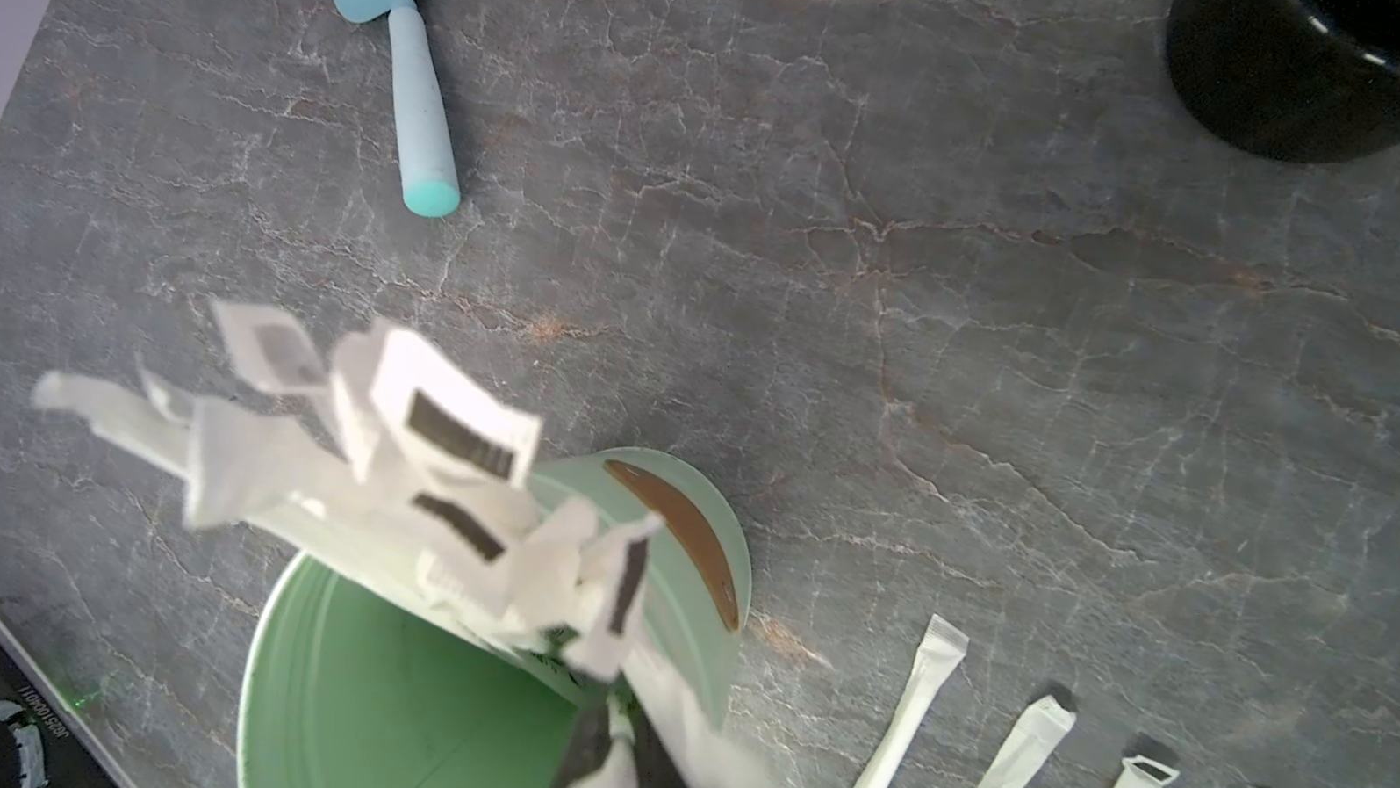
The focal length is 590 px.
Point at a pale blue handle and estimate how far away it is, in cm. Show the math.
Position in the image: (420, 112)
Opposite edges: (400, 7), (434, 216)
Size in pixels = √((434 − 400)² + (216 − 7)²) = 212 px
True size ≈ 10.7 cm
Depth = focal length × true size / size in pixels = 590 × 10.7 / 212 = 29.8 cm
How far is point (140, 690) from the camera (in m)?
0.346
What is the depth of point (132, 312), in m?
0.356
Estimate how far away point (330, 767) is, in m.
0.150
